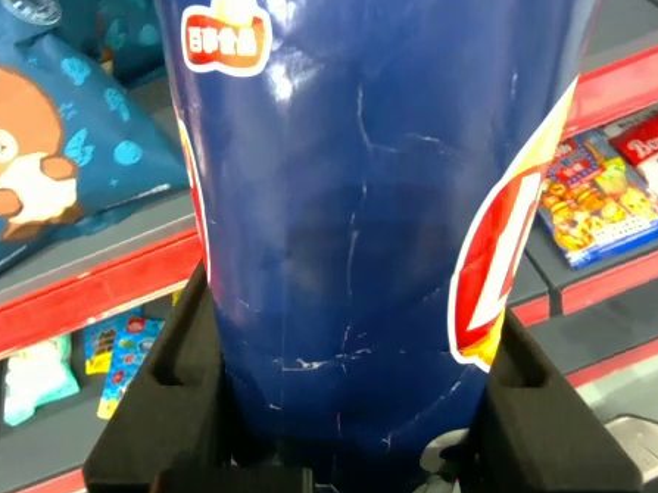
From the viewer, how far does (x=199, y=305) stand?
81mm

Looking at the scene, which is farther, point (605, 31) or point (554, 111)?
point (605, 31)

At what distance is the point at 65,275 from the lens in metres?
0.324

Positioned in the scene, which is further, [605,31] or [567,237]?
[567,237]

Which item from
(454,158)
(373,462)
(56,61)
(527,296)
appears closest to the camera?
(454,158)

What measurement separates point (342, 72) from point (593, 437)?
5.4cm

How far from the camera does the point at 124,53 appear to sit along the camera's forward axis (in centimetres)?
38.9

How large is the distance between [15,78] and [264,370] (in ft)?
0.951

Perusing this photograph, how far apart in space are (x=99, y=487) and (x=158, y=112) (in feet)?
1.278

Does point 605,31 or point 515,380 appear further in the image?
point 605,31

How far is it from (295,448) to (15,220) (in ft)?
1.000

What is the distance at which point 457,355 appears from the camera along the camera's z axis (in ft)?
0.197

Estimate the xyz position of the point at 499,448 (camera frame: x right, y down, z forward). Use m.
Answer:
(0.022, 0.026, 0.063)

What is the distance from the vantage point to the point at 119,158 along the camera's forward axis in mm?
297

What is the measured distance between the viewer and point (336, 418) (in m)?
0.062

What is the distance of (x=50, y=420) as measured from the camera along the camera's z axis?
0.689 m

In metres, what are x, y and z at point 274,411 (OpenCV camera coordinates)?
(-0.007, 0.022, 0.064)

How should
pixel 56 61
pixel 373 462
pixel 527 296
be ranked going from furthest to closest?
pixel 527 296
pixel 56 61
pixel 373 462

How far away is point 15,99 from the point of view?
269 millimetres

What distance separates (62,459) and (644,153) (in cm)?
95.4

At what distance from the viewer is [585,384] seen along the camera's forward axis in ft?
3.427

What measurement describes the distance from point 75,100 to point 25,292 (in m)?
0.143

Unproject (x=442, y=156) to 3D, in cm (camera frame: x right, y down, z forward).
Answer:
(1.1, -0.8, 4.6)
